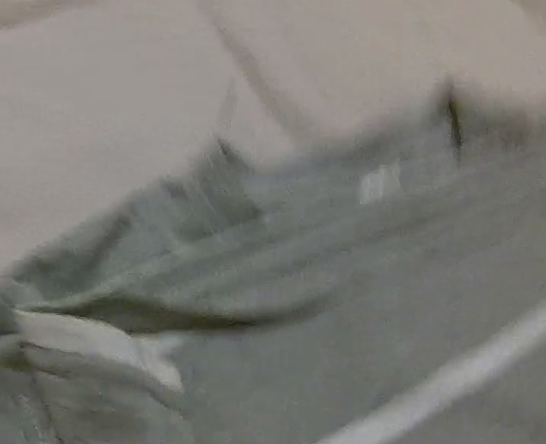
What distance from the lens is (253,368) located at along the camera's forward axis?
0.739 ft

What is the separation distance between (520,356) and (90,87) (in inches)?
10.24

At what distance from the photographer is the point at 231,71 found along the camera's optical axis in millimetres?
324

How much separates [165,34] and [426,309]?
0.713ft

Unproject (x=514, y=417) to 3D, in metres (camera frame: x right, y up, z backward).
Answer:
(0.113, -0.082, -0.232)

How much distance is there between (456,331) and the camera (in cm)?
25.6

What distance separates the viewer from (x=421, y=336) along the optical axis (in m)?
0.25

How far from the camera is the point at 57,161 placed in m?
0.26

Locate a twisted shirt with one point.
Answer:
[123,429]

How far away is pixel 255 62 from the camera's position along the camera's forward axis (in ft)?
1.09

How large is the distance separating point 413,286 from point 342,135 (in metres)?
0.10

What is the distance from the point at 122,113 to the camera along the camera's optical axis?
0.945 ft

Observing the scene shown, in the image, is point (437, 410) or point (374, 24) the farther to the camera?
point (374, 24)

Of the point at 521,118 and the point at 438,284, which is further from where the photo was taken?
the point at 521,118

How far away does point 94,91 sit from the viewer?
293 mm

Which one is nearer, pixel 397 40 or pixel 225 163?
pixel 225 163

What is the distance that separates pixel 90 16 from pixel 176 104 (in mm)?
97

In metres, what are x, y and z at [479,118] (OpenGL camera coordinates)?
(0.135, 0.070, -0.351)
